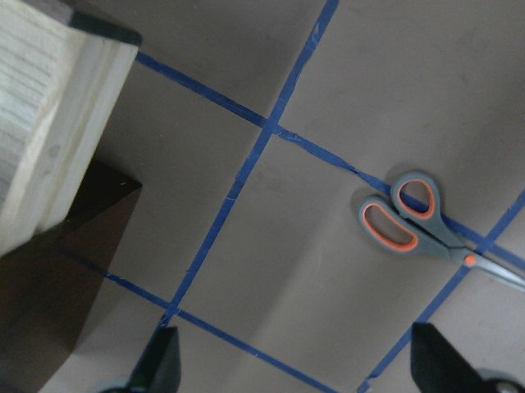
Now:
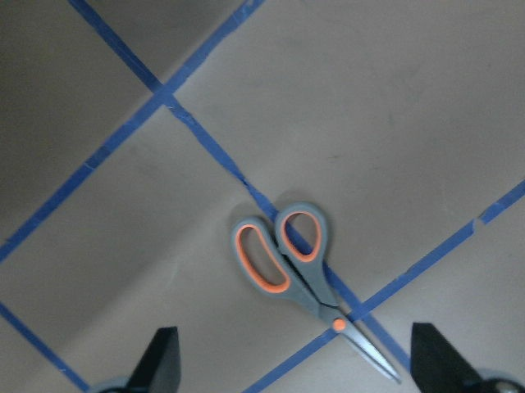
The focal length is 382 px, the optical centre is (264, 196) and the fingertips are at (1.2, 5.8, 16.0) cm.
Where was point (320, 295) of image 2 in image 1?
[447, 241]
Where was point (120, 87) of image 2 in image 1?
[236, 132]
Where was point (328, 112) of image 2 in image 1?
[407, 93]
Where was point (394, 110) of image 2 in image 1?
[465, 71]
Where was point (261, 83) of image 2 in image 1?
[344, 90]
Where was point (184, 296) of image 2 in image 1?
[334, 274]
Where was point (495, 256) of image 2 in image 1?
out of view
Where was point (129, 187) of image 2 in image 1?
[265, 204]
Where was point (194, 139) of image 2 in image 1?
[305, 152]
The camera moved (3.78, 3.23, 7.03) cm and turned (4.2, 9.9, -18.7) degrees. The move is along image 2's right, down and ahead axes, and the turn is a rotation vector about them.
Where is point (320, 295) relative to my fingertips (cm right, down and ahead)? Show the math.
Match in image 1: (447, 241)
Lens distortion: small
Without the rotation = (447, 241) rotated by (-4.2, -9.9, 18.7) degrees = (348, 309)
Shift in x = 348 - 320 = 28 px
Pixels from centre = 348 - 264 = 84 px
Depth = (focal length · move right - pixels from centre · move ahead) / shift = (382 · 3.78 - 84 · 7.03) / 28 = (1443.96 - 590.52) / 28 = 853.44 / 28 = 30.5 cm
Right of the camera = (x - centre x) · depth / focal length = (320 - 264) · 30.5 / 382 = 4.5 cm
Down from the camera = (y - centre y) · depth / focal length = (295 - 196) · 30.5 / 382 = 7.9 cm
Offset = (right, down, depth) - fingertips = (4.5, 7.9, 30.5) - (1.2, 5.8, 16.0) = (3.3, 2.1, 14.5) cm
Would the fingertips close on that exact spot? no
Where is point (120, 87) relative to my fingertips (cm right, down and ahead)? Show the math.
Match in image 1: (236, 132)
Lens distortion: small
Without the rotation = (236, 132) rotated by (-4.2, -9.9, 18.7) degrees = (188, 142)
Shift in x = 188 - 120 = 68 px
Pixels from centre = 188 - 264 = -76 px
Depth = (focal length · move right - pixels from centre · move ahead) / shift = (382 · 3.78 - (-76) · 7.03) / 68 = (1443.96 - (-534.28)) / 68 = 1978.24 / 68 = 29.1 cm
Right of the camera = (x - centre x) · depth / focal length = (120 - 264) · 29.1 / 382 = -11.0 cm
Down from the camera = (y - centre y) · depth / focal length = (87 - 196) · 29.1 / 382 = -8.3 cm
Offset = (right, down, depth) - fingertips = (-11.0, -8.3, 29.1) - (1.2, 5.8, 16.0) = (-12.2, -14.1, 13.1) cm
Would the fingertips close on that exact spot? no
